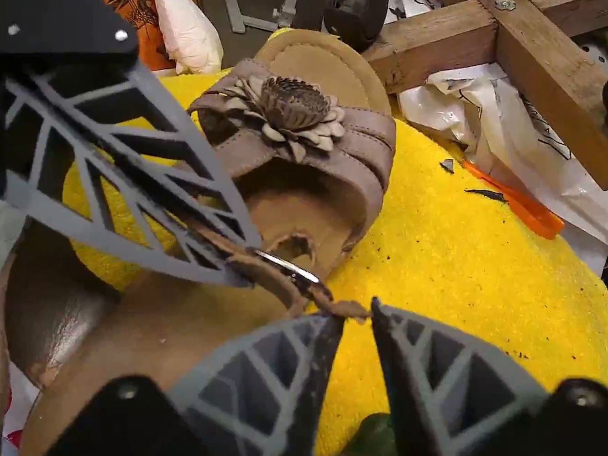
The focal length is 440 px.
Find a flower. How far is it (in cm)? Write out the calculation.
Pixel: (298, 117)
Opposite edges: (237, 79), (334, 142)
Apparent size = √((334 - 237)² + (142 - 79)²) = 116 px
True size ≈ 5.5 cm
Depth = focal length × true size / apparent size = 440 × 5.5 / 116 = 20.9 cm
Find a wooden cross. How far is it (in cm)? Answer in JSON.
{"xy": [526, 39], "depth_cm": 32.2}
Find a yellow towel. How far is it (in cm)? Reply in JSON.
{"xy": [444, 253], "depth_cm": 25.7}
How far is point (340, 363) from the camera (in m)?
0.19
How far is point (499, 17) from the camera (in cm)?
34.0
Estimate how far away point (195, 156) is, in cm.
11.2
